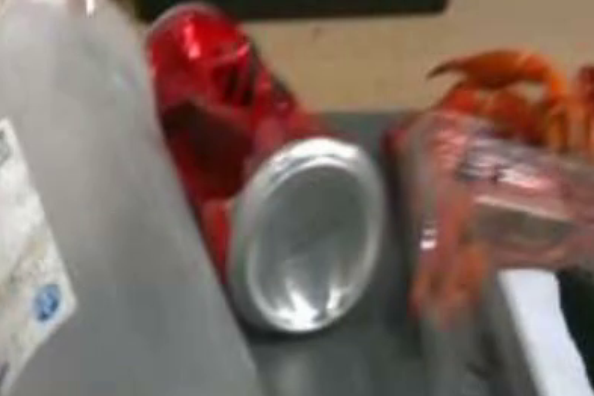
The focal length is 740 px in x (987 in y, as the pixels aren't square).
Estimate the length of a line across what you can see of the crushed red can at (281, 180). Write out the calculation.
Real size ~ 13.6 cm
Opposite edges: (212, 6), (336, 319)
Size in pixels = sqrt((336 - 212)**2 + (319 - 6)**2) = 337 px
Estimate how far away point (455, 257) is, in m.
0.250
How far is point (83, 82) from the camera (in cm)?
20.8
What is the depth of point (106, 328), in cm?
15.5
